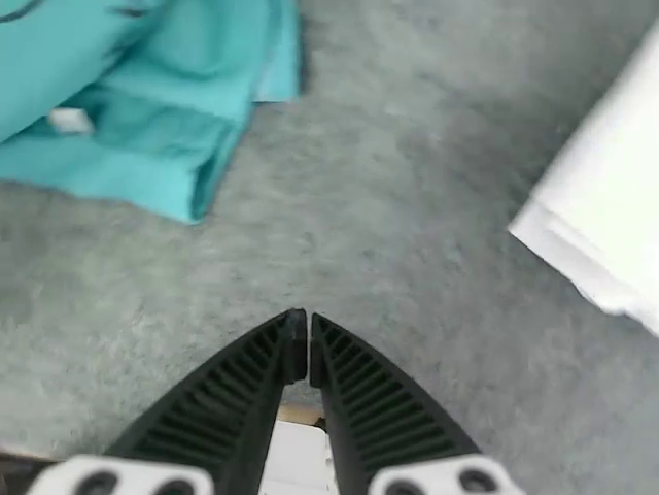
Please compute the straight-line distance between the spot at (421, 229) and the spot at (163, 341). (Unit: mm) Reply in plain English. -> About 145 millimeters, straight-line.
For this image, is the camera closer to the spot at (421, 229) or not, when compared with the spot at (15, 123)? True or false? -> false
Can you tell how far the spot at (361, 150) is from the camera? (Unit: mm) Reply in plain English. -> That's 224 millimeters.
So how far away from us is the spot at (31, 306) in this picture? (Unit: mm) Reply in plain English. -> It's about 235 millimeters away.
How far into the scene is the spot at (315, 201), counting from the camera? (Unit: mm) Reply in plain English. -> About 229 millimeters.
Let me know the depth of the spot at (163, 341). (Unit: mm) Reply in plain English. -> That's 241 millimeters.
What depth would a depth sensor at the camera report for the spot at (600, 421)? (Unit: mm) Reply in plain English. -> Looks like 258 millimeters.
